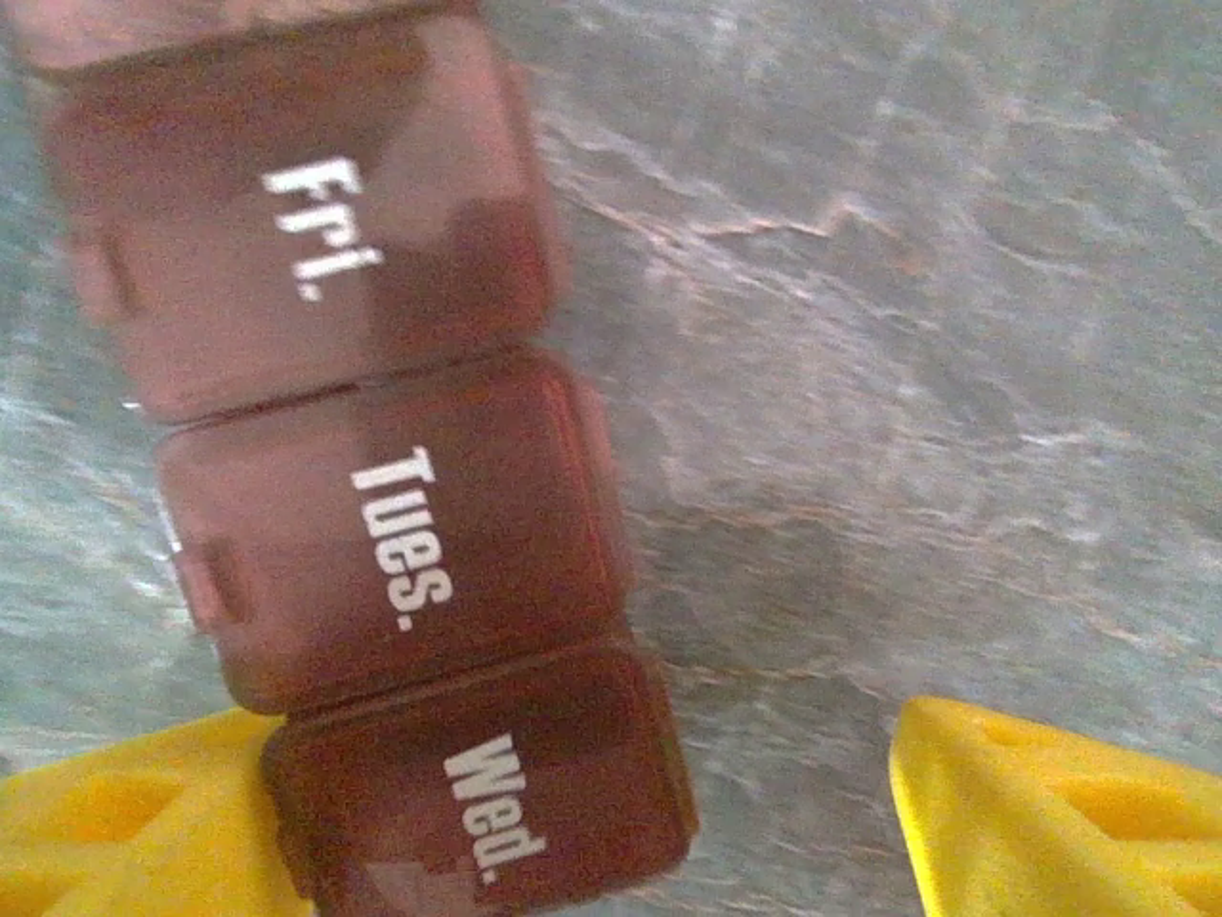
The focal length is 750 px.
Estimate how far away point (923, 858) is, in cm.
8.7
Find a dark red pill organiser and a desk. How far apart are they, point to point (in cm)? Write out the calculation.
Dark red pill organiser: at (411, 554), depth: about 7.1 cm
Desk: at (917, 383), depth: about 9.6 cm
Offset across the image: about 6.1 cm
Depth offset = 9.6 - 7.1 = 2.5 cm
Distance = sqrt(offset across the image^2 + depth offset^2) = sqrt(6.1^2 + 2.5^2) = 6.6 cm
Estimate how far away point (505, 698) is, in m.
0.074
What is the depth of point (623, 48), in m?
0.085
